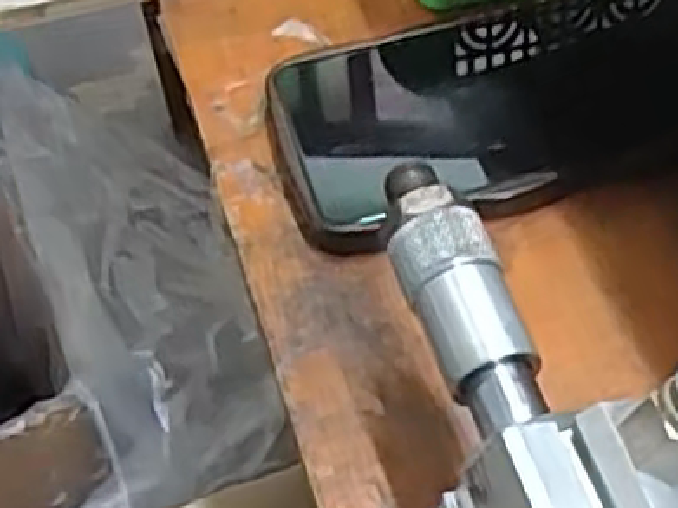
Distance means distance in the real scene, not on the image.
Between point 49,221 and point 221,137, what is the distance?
0.867 feet

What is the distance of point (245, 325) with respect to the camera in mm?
592

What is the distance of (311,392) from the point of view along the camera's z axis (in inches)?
12.40

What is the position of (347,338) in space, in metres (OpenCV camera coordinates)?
(0.003, 0.024, 0.325)

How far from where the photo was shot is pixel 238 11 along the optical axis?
0.41 m

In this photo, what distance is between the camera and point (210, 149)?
37.0 cm

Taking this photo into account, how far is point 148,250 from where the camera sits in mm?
608

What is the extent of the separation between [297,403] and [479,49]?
0.17m

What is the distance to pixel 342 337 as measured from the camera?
1.068 feet

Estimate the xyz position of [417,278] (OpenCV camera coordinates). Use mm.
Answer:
(18, 5, 253)

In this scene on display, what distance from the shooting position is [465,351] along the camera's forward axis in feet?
0.78

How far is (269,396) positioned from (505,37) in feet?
0.92

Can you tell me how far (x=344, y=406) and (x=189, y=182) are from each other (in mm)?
511

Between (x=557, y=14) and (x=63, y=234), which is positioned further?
(x=63, y=234)

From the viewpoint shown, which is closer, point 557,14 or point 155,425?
point 557,14

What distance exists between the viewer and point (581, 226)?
340 mm

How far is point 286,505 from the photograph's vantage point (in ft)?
1.57

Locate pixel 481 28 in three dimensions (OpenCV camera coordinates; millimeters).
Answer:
(53, -83, 403)

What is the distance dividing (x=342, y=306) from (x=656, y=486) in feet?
0.48
